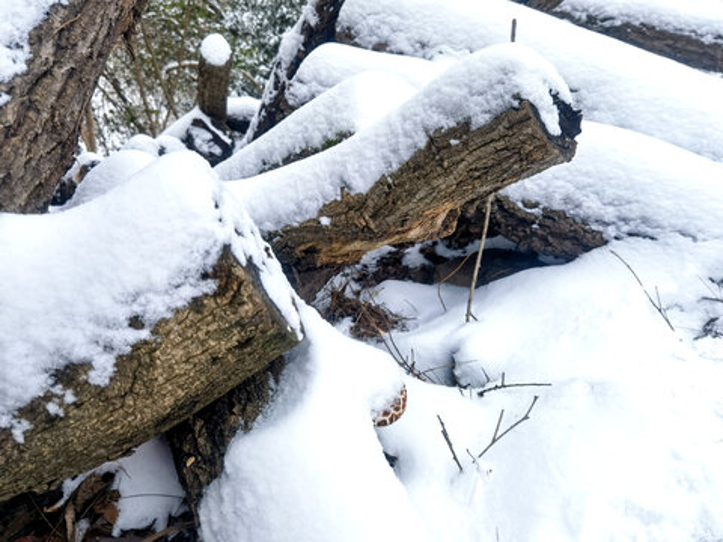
Camera distance of point (18, 83)?
Answer: 626 millimetres.
Looking at this photo, what's the depth of the thin stick near (479, 256)?
Answer: 938 millimetres.
Is the gap between the camera and the snow-covered log near (419, 163) smaller than 320 millimetres? Return a boolean.
Answer: False
